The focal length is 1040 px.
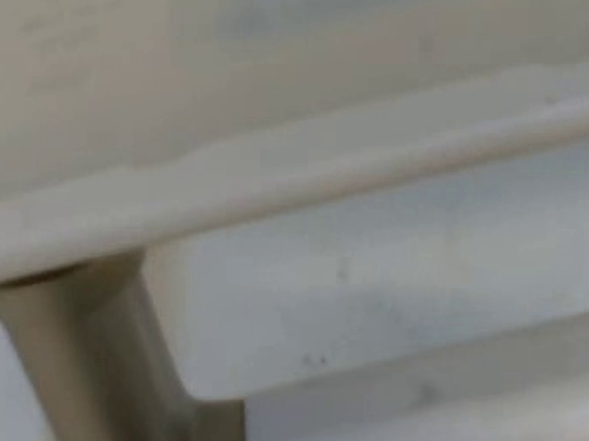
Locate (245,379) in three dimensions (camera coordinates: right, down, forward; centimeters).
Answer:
(-1.3, 4.3, 27.9)

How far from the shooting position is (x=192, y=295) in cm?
29.3

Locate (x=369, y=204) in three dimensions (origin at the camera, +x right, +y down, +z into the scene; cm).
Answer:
(2.1, -0.5, 29.5)

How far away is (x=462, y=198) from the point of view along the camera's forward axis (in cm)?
29.1

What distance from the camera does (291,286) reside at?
0.290 metres

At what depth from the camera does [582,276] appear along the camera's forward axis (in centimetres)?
27.6

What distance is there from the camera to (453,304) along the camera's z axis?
279 millimetres

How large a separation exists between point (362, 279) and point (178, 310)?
52 mm

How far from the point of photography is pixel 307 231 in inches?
11.64

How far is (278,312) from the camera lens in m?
0.287

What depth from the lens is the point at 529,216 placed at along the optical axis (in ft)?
0.939

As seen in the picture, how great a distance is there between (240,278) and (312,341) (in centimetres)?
2.9

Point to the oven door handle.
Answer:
(508, 438)

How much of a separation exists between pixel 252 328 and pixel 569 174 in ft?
0.321
